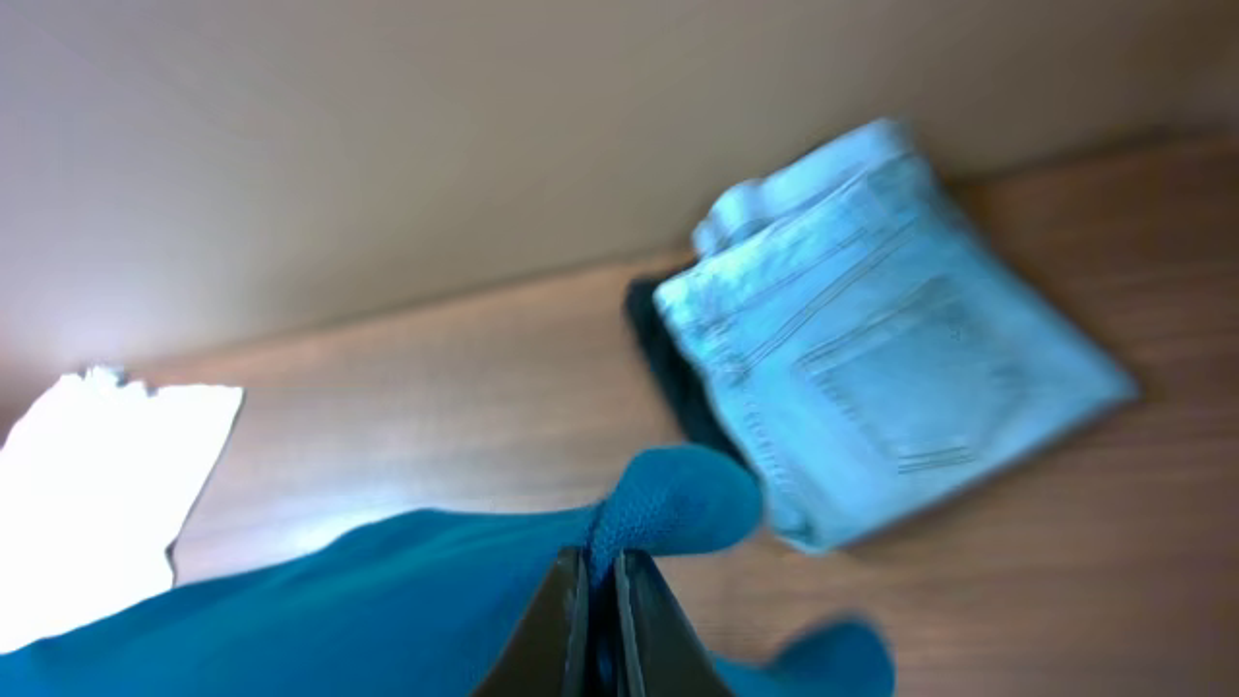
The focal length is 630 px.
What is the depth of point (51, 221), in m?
0.54
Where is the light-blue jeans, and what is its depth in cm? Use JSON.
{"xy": [897, 370], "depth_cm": 45.0}
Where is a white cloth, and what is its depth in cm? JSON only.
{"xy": [113, 446], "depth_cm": 74.0}
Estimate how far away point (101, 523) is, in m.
0.69
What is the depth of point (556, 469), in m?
0.57
